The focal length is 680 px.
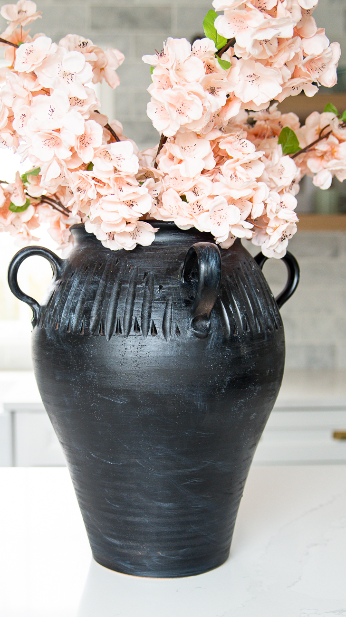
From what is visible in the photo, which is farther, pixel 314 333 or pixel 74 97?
pixel 314 333

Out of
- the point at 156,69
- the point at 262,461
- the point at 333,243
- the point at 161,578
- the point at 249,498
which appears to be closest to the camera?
the point at 156,69

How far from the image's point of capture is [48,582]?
2.13 feet

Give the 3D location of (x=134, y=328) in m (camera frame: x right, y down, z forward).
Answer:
(-0.03, 0.02, 0.58)

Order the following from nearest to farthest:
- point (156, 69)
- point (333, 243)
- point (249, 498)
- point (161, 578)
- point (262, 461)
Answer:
point (156, 69) → point (161, 578) → point (249, 498) → point (262, 461) → point (333, 243)

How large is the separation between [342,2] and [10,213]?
256 cm

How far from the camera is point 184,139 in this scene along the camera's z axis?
0.58 m

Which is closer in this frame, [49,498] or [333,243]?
[49,498]

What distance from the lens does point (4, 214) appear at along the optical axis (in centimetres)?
69

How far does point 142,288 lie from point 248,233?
0.10 metres

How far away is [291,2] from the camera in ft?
1.73

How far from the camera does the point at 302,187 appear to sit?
106 inches

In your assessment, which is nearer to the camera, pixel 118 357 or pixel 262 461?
pixel 118 357

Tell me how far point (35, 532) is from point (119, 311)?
344 millimetres

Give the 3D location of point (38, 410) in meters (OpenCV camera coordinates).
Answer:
(-0.42, 0.32, 2.11)

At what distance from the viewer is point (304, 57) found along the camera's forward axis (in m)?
0.59

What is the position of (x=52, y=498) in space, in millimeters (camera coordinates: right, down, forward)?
(-163, 257, 909)

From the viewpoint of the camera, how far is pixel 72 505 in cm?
88

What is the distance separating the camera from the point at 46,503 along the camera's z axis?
89cm

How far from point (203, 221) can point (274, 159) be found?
109 mm

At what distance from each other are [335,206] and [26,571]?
2264mm

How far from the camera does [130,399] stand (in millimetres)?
583

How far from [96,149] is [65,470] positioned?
0.61 m
